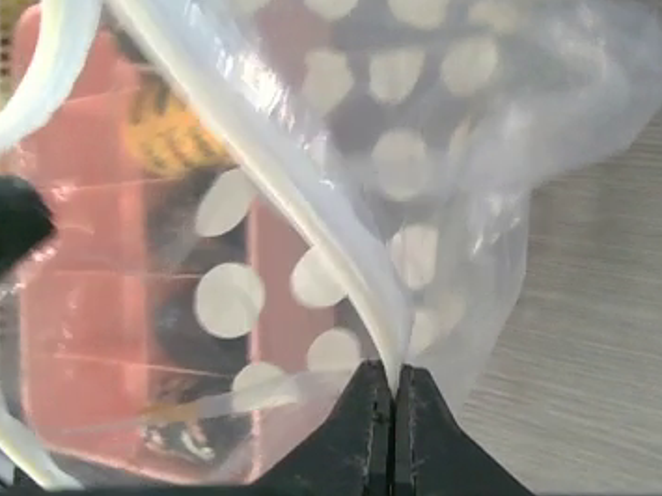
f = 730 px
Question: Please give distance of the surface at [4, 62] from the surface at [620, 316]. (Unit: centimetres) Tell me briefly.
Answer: The 3D distance between the surface at [4, 62] and the surface at [620, 316] comes to 43.7 cm.

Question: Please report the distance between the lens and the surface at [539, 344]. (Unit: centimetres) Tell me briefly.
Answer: The camera sees the surface at [539, 344] at a depth of 37.9 cm.

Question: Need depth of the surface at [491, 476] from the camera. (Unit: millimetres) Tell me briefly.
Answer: The estimated depth of the surface at [491, 476] from the camera is 84 mm.

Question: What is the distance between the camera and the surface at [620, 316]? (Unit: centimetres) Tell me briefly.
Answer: Measured from the camera, the surface at [620, 316] is 35.2 cm away.

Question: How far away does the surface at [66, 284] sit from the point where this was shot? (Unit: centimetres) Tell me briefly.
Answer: From the lens, the surface at [66, 284] is about 53.6 cm away.

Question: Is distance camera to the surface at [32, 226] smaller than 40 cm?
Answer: Yep.

